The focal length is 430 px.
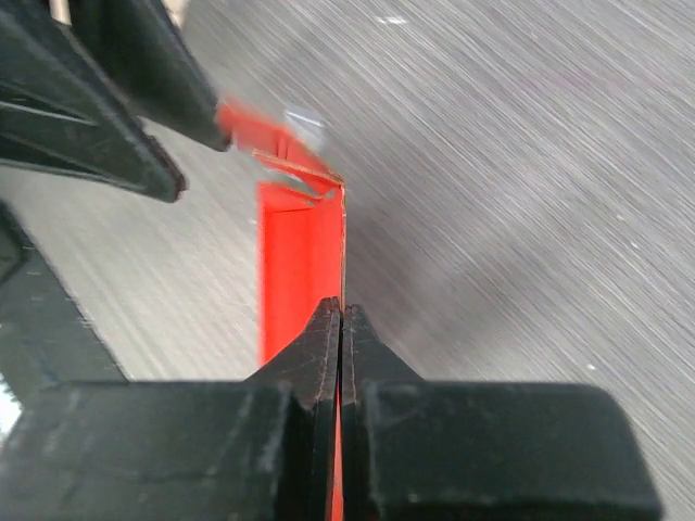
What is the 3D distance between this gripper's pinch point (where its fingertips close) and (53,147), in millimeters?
118

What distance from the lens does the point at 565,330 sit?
30.0 cm

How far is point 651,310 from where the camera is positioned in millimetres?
290

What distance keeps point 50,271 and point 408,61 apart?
373 mm

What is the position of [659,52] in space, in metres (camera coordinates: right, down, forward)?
(0.223, -0.149, 0.302)

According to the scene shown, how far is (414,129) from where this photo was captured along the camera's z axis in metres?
0.34

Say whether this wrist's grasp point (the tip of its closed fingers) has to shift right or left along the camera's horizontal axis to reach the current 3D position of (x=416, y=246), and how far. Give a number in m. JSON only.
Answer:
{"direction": "right", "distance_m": 0.054}

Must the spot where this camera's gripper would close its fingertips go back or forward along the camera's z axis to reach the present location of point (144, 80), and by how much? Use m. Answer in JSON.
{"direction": "forward", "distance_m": 0.031}

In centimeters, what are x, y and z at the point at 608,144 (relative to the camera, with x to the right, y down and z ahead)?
(18.7, -8.3, 30.4)

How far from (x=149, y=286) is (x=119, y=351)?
0.06 m

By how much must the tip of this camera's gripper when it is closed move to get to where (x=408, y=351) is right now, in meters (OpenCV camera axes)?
(0.048, 0.051, 0.172)

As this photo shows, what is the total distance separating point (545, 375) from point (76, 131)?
1.008 feet

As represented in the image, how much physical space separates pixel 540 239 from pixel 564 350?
8.0 centimetres

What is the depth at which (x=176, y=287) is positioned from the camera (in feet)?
1.20

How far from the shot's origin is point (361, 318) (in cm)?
12.4

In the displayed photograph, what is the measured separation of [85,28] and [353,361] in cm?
17.8

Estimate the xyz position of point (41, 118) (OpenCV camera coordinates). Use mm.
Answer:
(-104, -48, 143)

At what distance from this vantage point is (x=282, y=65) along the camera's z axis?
36.4 cm

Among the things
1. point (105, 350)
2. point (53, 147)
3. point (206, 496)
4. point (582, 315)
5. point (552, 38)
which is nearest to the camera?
point (206, 496)

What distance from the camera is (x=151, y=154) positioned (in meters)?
0.15

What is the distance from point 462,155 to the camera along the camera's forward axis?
1.068ft

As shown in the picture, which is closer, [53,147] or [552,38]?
[53,147]

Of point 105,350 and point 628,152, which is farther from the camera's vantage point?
point 105,350

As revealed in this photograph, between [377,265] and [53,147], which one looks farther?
[377,265]

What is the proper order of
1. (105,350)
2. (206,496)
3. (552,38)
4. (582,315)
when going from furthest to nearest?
(105,350) → (552,38) → (582,315) → (206,496)

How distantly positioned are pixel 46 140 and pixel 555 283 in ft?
1.00

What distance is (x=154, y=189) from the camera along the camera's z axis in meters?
0.16
